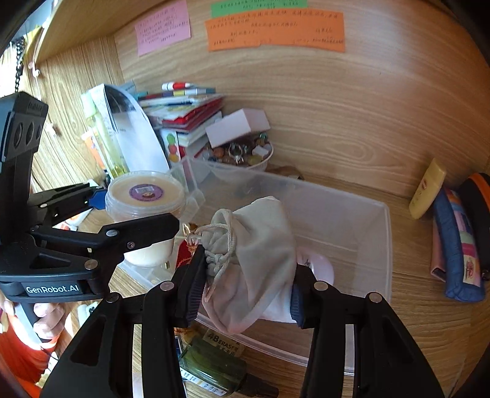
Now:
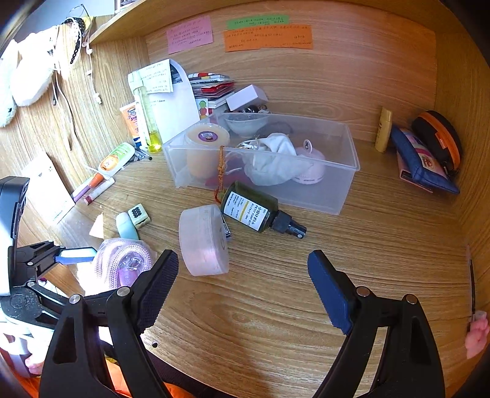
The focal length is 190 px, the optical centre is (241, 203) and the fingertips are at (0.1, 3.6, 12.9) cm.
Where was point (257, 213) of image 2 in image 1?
[215, 390]
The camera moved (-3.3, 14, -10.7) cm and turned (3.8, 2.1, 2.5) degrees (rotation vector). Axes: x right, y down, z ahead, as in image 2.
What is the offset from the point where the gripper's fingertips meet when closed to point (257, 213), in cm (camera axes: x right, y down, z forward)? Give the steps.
Match in image 1: (215, 390)
Lens distortion: too large to triangulate
Depth: about 18.7 cm
Right of the camera = (x - centre x) * depth / focal length = (257 - 241) * 18.7 / 190 = 1.6 cm
Down from the camera = (y - centre y) * depth / focal length = (213 - 203) * 18.7 / 190 = 1.0 cm
From the fingertips = (right, down, depth) - fingertips = (1.6, 1.0, 18.7) - (0.1, 3.6, 12.9) = (1.5, -2.6, 5.8) cm
Would closing now pinch that exact spot? no
